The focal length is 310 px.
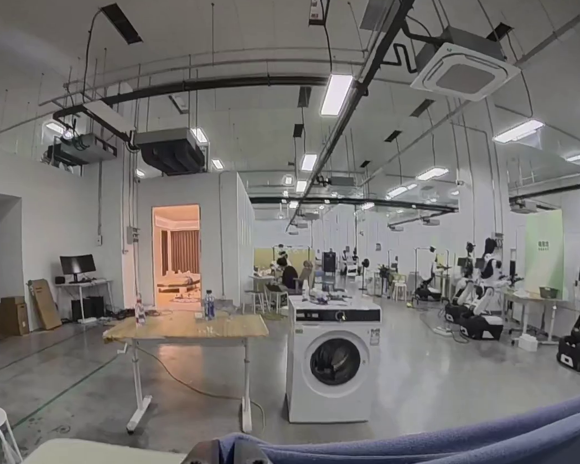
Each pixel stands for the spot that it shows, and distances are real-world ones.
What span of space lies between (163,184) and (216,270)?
2345mm

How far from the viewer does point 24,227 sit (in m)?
3.958

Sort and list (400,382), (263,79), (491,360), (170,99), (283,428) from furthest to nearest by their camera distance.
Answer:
(170,99), (263,79), (491,360), (400,382), (283,428)

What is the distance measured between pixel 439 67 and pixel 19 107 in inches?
324.70

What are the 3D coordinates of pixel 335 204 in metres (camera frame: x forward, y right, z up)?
(8.439, 1.221, 0.764)

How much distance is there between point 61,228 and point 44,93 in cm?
341.5

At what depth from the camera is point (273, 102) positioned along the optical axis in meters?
7.859

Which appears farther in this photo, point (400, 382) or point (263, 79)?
point (263, 79)

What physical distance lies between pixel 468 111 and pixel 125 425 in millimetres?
8677

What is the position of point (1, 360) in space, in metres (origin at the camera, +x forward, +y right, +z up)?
(2.444, -3.490, -1.383)

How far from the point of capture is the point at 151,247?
665.5 cm

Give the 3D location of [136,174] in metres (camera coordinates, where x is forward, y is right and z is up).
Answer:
(6.635, -3.411, 1.472)

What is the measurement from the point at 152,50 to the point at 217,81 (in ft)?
7.198

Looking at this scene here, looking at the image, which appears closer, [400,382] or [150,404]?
[150,404]

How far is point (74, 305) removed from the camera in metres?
4.794

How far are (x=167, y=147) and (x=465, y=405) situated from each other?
232.75 inches

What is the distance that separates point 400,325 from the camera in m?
5.477

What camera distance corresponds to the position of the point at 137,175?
6.677 meters

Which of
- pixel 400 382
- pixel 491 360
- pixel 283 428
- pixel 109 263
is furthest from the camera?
pixel 109 263

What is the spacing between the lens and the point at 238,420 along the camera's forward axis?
6.216 ft

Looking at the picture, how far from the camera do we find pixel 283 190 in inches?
363.12

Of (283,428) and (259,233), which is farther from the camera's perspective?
(259,233)

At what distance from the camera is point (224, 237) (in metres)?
6.854
